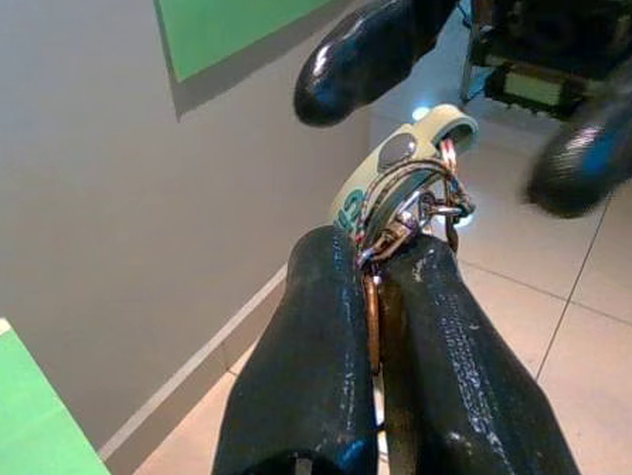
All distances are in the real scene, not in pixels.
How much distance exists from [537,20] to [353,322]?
0.145m

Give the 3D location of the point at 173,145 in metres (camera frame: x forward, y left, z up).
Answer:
(0.807, 0.201, 0.129)

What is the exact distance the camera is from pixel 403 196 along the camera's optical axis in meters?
0.097

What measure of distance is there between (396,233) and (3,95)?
23.83 inches

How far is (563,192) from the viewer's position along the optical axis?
0.114m

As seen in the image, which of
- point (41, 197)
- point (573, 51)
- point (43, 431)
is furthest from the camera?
point (41, 197)

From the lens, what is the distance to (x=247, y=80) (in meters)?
0.888

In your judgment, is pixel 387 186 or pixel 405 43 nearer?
pixel 387 186

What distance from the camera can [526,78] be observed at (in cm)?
18.9

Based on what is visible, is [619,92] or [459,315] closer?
[459,315]

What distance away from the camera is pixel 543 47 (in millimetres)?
181

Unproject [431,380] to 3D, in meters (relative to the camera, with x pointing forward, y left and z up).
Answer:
(0.065, -0.013, -0.016)

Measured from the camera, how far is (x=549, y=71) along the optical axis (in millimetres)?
181

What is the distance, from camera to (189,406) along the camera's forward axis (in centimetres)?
105.2

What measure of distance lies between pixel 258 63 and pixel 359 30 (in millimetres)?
761

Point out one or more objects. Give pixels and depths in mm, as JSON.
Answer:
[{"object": "pale tag", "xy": [403, 159], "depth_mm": 105}]

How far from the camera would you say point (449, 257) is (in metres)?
0.088

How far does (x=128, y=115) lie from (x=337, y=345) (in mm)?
713
